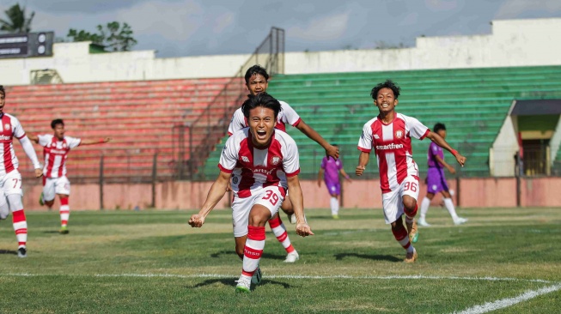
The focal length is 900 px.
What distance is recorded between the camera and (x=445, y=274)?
393 inches

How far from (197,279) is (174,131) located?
109ft

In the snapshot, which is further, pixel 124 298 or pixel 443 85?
pixel 443 85

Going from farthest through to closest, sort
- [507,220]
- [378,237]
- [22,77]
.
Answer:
[22,77], [507,220], [378,237]

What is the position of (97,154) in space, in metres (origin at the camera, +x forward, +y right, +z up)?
(41.97, -8.55, 0.10)

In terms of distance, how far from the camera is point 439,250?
1366cm

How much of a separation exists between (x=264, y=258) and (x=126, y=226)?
11.3 metres

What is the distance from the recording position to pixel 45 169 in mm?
20266

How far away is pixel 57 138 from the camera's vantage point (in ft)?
67.2

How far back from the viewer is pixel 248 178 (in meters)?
9.21

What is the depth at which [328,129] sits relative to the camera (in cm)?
4084

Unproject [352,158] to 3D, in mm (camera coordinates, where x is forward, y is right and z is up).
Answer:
(36875, 2962, -53)

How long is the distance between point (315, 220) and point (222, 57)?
89.1 ft

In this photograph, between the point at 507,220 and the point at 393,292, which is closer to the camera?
the point at 393,292

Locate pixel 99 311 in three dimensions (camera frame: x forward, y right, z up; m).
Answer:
(7.41, -1.49, -1.28)

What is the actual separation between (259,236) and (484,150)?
28717 millimetres

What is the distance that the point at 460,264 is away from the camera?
1128cm

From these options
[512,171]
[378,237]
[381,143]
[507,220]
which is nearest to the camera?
[381,143]

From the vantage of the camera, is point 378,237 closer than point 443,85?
Yes

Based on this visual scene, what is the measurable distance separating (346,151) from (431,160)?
51.6 feet

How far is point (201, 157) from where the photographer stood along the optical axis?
3856 centimetres

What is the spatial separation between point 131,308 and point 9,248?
8.72 m

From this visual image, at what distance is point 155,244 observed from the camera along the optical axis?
16062 millimetres
